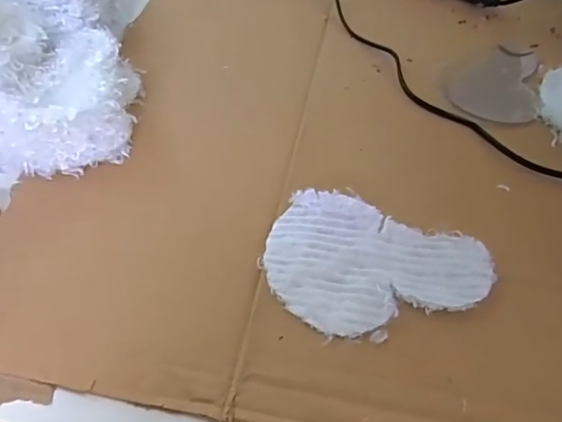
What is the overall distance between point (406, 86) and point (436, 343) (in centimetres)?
23.2

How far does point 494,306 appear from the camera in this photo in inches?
11.87

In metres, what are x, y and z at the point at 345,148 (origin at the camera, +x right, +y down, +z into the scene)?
(0.052, -0.050, 0.385)

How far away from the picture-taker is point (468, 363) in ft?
0.935

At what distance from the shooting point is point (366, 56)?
1.491 feet

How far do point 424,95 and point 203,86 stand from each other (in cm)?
19.6

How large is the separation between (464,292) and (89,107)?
0.940ft

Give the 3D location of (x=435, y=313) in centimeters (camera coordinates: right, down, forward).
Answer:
(9.4, 6.2, 29.7)

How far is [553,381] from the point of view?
277mm

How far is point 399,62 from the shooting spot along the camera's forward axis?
1.458ft

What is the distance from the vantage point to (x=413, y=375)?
0.281 m

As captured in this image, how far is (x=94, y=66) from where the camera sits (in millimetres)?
395

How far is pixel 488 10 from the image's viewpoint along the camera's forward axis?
0.503 metres

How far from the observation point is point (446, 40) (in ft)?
1.543

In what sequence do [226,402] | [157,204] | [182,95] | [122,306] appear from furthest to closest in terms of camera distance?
[182,95] → [157,204] → [122,306] → [226,402]

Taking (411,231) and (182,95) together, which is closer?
(411,231)

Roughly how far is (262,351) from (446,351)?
0.108 metres

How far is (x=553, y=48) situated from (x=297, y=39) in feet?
0.840

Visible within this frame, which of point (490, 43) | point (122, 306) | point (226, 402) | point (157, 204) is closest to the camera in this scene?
point (226, 402)

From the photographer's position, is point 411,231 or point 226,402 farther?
point 411,231

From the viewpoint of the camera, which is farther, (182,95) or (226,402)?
(182,95)

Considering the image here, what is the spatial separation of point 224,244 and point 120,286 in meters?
0.071

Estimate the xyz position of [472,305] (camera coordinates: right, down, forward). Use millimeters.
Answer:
(117, 58, 297)
